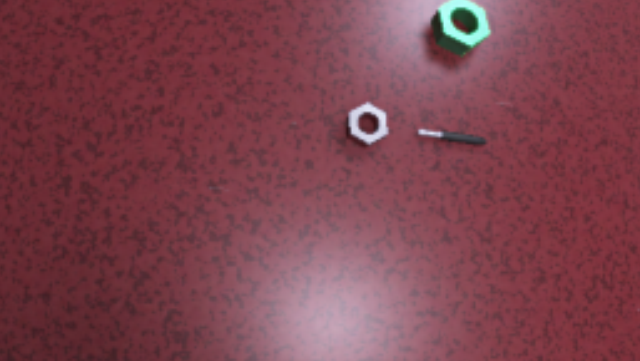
**Could you estimate how far the nut at (367, 115) is from the camera? (in cm)**
37.0 cm

**What depth does the camera see the plug at (454, 138) at? (in cm)**
37.7 cm

**What's the camera's distance to the point at (598, 63)? (in cm)**
42.6 cm

**At what distance from the camera does the point at (110, 75) appear? (in cm)**
35.4 cm

**I need to know: is the point at (128, 200) nearer the camera than the point at (342, 8) is?**
Yes

**Distance from the plug at (454, 138) to the nut at (367, 115)? (in cm)**
6.7 cm

**Quick one: depth of the point at (53, 349)? (in cm)**
30.8 cm

